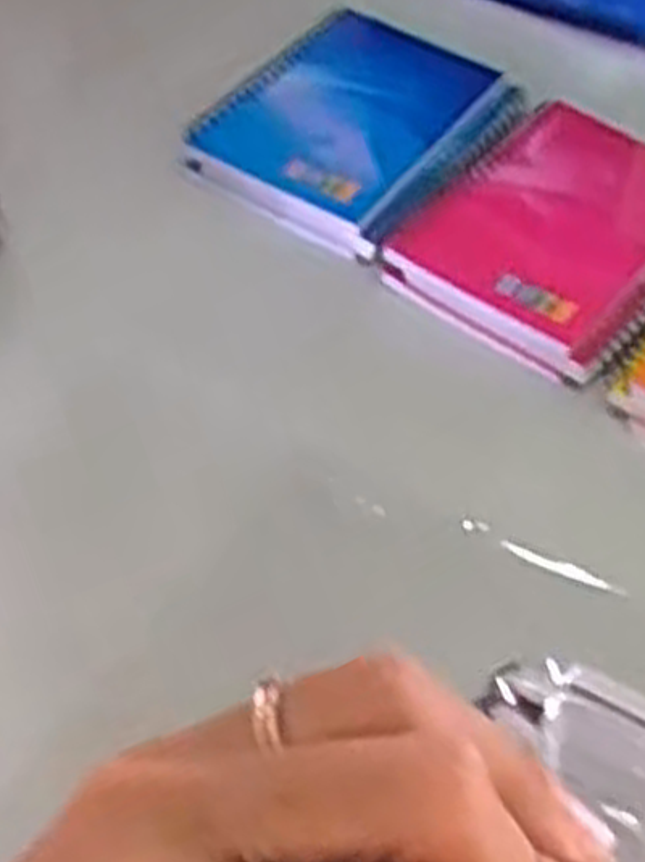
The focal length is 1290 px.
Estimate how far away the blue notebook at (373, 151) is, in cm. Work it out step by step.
Edges: (184, 159), (522, 101)
True size ≈ 14.1 cm
Apparent size = √((522 - 184)² + (159 - 101)²) = 343 px
Depth = focal length · true size / apparent size = 1290 · 14.1 / 343 = 53.0 cm
